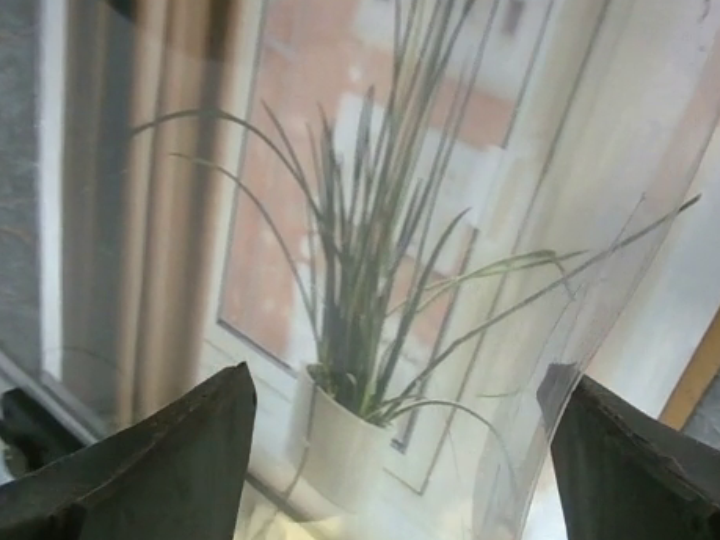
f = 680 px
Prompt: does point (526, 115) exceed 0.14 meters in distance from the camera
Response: yes

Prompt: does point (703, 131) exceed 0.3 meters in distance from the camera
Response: no

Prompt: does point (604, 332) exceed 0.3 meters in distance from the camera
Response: no

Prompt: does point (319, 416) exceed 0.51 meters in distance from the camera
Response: no

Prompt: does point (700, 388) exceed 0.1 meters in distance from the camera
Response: yes

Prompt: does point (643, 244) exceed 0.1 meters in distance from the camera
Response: yes

